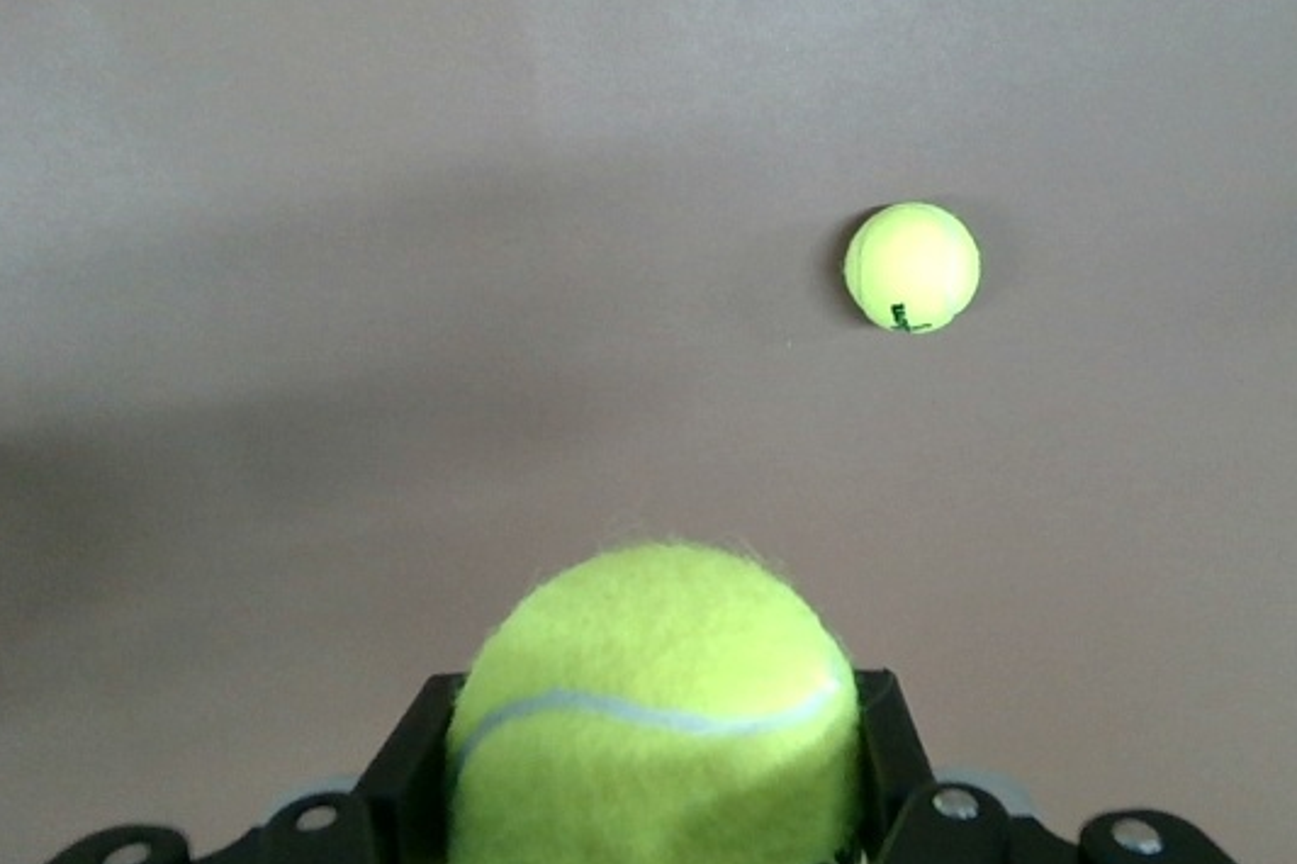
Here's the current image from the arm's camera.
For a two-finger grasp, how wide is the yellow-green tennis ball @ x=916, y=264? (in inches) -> about 2.5 inches
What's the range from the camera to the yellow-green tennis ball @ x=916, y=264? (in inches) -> about 18.3 inches
